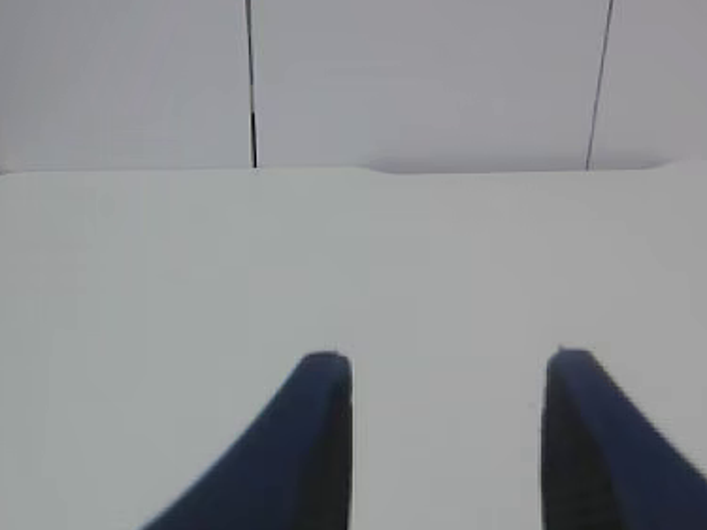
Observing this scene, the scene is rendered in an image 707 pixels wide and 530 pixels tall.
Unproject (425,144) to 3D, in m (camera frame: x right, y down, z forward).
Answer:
(0.077, -0.130, 0.993)

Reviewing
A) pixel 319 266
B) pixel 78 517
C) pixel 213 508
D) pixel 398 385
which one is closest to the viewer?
pixel 213 508

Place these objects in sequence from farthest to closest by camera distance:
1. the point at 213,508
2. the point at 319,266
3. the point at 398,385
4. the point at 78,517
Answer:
1. the point at 319,266
2. the point at 398,385
3. the point at 78,517
4. the point at 213,508

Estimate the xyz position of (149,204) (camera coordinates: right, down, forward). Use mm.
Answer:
(-199, -60, 933)

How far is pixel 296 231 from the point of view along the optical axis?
89.3 cm

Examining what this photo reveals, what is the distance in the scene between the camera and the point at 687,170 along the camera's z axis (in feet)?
3.316

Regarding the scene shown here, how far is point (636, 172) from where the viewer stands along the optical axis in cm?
100.6

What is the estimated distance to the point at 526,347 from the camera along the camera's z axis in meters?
0.737

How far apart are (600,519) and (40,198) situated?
3.016 ft

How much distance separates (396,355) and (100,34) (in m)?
0.435

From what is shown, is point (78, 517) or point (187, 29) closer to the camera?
point (78, 517)

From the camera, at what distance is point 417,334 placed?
0.752 m

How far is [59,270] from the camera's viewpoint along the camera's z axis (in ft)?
2.729

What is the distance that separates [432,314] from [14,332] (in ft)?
1.074

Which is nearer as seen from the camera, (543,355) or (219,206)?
(543,355)

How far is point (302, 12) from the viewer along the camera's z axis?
0.896 metres

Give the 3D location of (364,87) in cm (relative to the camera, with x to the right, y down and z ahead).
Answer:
(1.1, -18.3, 94.9)

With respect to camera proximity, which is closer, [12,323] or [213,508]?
[213,508]

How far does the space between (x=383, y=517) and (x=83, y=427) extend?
0.217 m

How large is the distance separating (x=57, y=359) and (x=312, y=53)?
1.265 ft

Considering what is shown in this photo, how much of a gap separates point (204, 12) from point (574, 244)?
0.420 m

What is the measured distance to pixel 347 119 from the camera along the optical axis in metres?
0.971

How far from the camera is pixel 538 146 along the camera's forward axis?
1001mm
